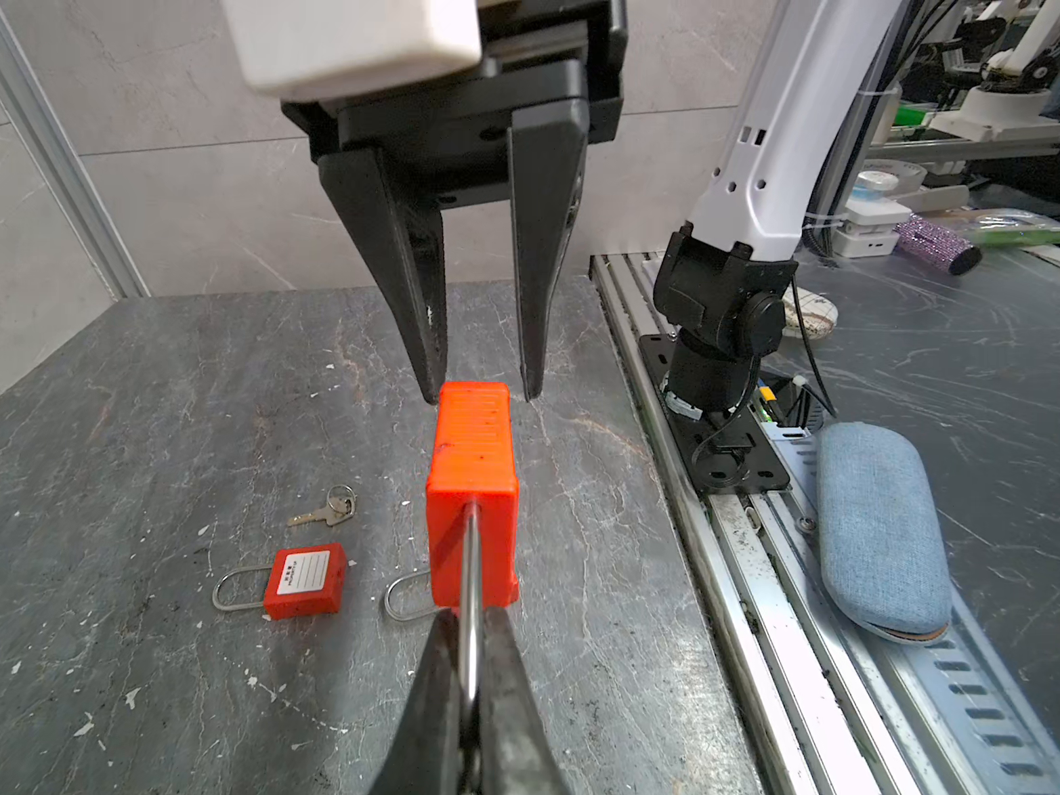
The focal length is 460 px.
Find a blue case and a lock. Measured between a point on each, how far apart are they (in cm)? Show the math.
Blue case: at (878, 527), depth ≈ 28.4 cm
Lock: at (473, 493), depth ≈ 9.7 cm
Difference across the image ≈ 26.0 cm
Depth difference = 28.4 - 9.7 = 18.7 cm
Total distance = √(difference across the image² + depth difference²) = √(26.0² + 18.7²) = 32.0 cm
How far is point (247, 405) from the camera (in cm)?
47.7
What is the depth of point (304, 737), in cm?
25.4
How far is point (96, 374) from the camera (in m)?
0.542
